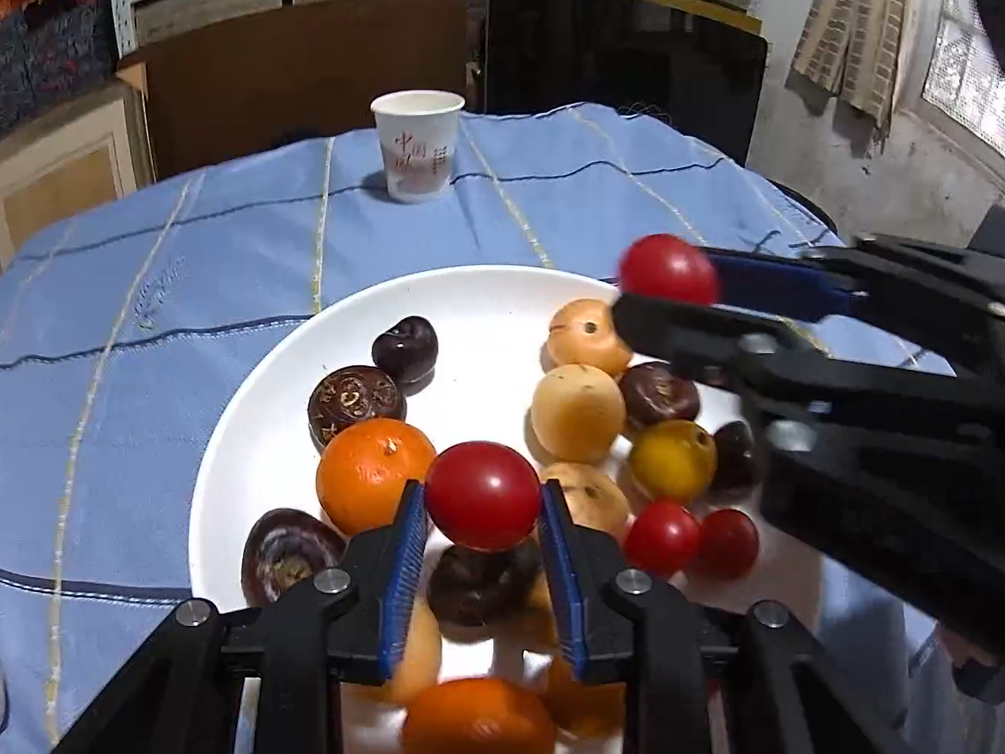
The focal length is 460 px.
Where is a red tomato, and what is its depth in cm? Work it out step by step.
Pixel: (480, 487)
Edges: (426, 476), (537, 513)
Apparent span = sqrt((537 - 426)**2 + (513 - 476)**2) = 117 px
True span ~ 2.9 cm
Distance from the camera = focal length * true span / apparent span = 460 * 2.9 / 117 = 11.4 cm
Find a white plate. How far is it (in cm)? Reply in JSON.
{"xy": [488, 314], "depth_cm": 24.1}
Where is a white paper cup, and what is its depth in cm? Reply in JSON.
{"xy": [418, 123], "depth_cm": 30.2}
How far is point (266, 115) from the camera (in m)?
0.91
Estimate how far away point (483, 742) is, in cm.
9.2
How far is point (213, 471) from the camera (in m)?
0.15
